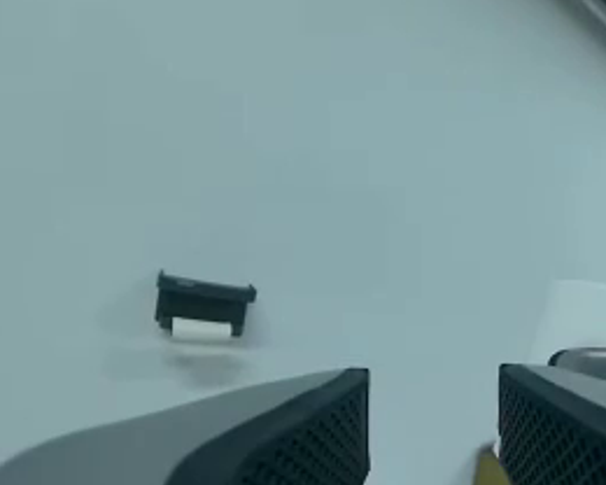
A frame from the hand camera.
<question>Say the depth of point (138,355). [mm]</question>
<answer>Looks like 740 mm.</answer>
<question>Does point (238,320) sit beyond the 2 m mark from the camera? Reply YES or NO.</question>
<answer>NO</answer>
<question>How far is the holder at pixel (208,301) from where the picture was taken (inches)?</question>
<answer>29.4 in.</answer>
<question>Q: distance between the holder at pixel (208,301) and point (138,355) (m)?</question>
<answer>0.184 m</answer>
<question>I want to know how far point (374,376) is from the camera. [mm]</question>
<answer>Roughly 891 mm from the viewpoint.</answer>
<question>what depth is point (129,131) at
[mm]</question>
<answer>Approximately 722 mm.</answer>
